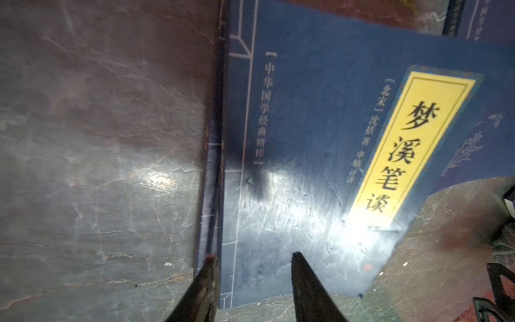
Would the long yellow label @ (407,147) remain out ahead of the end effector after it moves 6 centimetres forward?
no
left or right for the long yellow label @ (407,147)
right
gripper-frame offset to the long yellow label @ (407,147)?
right: 8.7 centimetres, up: 4.7 centimetres and forward: 3.3 centimetres
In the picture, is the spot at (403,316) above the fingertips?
no
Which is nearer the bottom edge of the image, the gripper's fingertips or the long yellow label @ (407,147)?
the gripper's fingertips
